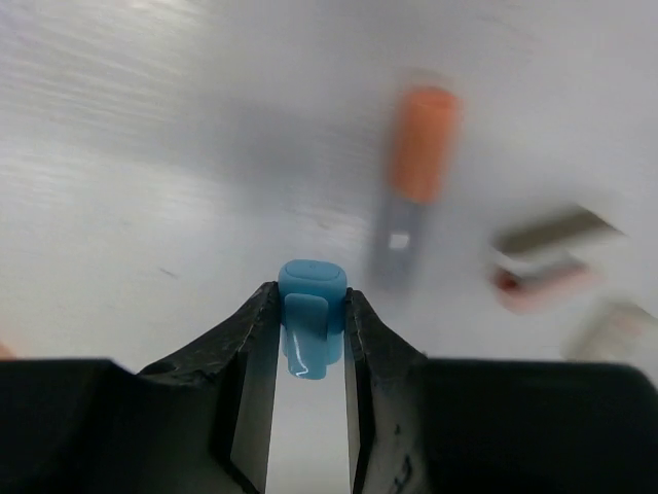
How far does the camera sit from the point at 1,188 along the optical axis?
15.7 centimetres

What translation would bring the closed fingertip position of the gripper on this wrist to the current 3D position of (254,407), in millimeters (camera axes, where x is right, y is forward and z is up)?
(-11, -56, -20)

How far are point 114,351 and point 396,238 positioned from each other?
0.158 metres

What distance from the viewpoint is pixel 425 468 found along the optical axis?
36mm

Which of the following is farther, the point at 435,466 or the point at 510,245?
the point at 510,245

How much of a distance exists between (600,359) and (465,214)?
16.3 centimetres

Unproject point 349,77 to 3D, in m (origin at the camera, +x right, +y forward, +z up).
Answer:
(0.008, 0.159, 0.068)

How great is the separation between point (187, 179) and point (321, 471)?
253 mm

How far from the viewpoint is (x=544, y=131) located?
0.188 meters

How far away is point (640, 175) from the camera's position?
212 millimetres

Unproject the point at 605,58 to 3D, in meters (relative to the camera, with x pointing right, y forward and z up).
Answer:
(0.120, 0.174, 0.084)

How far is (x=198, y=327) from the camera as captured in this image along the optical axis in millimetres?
213

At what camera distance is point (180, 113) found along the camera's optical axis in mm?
155

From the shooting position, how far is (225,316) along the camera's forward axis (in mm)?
212

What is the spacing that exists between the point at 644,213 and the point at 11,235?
0.319 m

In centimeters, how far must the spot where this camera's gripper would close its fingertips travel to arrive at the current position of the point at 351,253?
6.0

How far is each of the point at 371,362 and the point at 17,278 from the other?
17.9 cm

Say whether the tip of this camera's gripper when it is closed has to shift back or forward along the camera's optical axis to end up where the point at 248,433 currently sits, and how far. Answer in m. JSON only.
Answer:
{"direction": "back", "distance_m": 0.062}

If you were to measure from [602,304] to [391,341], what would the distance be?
24.1 centimetres

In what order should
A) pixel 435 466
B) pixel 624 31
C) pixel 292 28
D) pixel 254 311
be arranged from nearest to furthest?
1. pixel 435 466
2. pixel 254 311
3. pixel 292 28
4. pixel 624 31

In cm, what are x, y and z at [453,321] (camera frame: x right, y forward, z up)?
(7.6, 24.6, -4.3)

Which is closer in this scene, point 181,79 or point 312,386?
point 181,79

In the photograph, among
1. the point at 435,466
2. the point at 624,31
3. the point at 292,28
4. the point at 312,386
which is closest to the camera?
the point at 435,466

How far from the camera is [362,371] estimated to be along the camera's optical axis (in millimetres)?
74

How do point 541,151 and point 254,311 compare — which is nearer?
point 254,311

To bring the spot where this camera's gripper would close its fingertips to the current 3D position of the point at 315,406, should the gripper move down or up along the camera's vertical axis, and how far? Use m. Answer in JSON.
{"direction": "down", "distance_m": 0.086}

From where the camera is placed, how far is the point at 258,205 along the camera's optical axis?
181 mm
